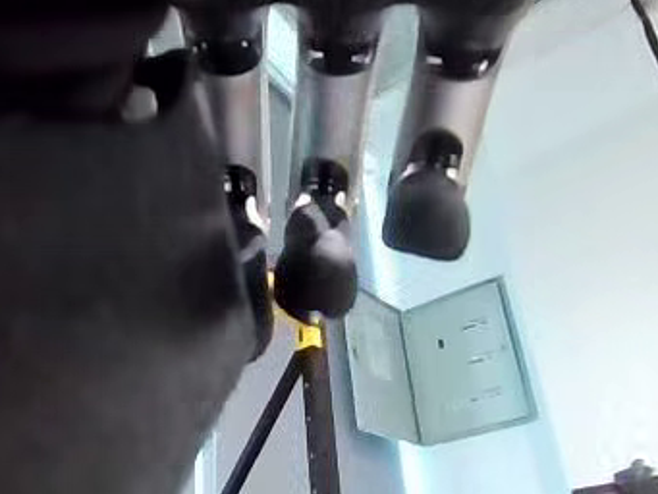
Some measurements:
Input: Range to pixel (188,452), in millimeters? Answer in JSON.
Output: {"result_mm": 95}
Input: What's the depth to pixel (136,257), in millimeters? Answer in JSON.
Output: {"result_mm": 91}
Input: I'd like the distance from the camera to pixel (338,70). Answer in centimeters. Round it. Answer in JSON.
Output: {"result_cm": 12}
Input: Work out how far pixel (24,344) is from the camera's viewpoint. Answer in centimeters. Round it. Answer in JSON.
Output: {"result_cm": 7}
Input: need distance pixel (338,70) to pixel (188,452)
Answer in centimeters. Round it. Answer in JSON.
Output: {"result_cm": 7}
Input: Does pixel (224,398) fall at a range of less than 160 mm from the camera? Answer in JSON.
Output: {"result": true}
